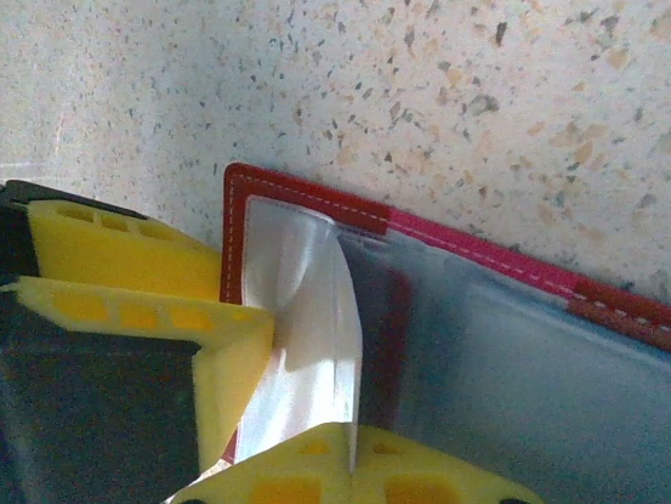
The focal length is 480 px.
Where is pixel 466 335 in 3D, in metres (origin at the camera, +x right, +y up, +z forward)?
(0.026, -0.016, 0.092)

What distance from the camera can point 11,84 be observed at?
0.367m

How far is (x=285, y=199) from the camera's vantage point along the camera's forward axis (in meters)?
0.129

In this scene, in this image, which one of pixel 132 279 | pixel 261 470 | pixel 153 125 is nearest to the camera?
pixel 261 470

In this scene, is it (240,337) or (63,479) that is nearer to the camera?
(63,479)

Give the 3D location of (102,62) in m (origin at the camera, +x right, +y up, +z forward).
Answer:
(-0.107, 0.087, 0.223)

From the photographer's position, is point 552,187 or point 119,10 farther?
point 119,10

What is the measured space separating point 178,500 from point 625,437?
0.068m

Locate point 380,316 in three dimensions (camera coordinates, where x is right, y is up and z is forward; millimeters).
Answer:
(10, -15, 109)

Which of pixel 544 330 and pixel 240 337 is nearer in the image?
pixel 544 330

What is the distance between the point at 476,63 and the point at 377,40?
25 millimetres

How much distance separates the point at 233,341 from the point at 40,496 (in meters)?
0.046

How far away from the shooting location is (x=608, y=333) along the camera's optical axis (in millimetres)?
73

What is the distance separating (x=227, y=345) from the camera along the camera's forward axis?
105 mm

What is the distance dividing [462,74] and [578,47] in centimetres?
2.1

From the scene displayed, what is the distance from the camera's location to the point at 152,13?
0.587ft

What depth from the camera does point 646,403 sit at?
0.069m

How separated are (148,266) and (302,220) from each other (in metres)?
0.053

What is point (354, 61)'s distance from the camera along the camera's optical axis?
0.109 metres

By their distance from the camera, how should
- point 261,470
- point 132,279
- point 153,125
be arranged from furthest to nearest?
point 153,125 → point 132,279 → point 261,470

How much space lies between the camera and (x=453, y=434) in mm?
97

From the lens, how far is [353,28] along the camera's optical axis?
10.7cm

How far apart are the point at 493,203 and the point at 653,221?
0.086 ft
